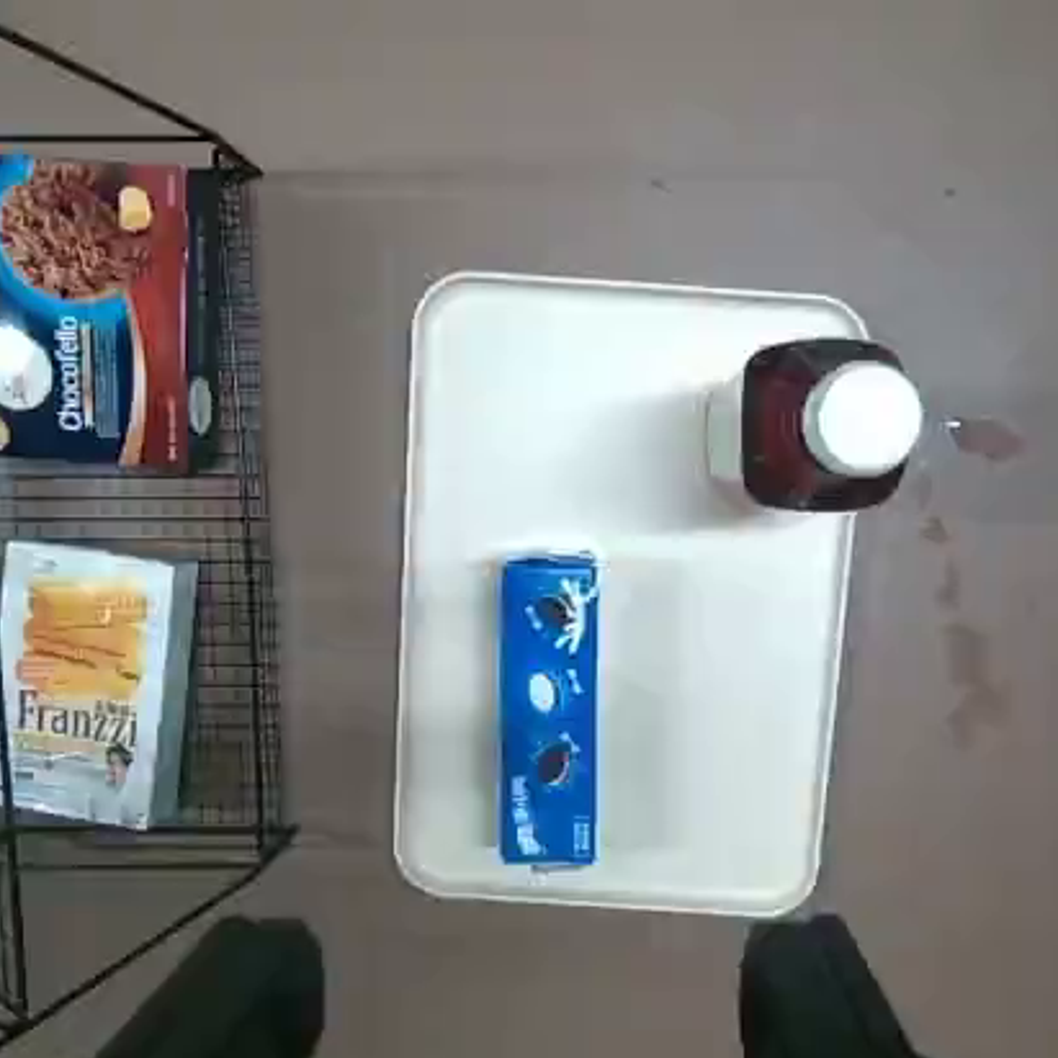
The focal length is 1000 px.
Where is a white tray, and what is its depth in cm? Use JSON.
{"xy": [619, 413], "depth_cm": 58.7}
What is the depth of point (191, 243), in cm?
53.0
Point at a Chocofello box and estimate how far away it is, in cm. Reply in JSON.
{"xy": [86, 310], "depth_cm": 52.5}
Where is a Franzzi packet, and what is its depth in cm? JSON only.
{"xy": [86, 686], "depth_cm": 56.7}
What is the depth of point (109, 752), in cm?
57.2
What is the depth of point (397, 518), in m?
0.599
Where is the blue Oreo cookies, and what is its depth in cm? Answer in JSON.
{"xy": [549, 711], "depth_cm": 55.2}
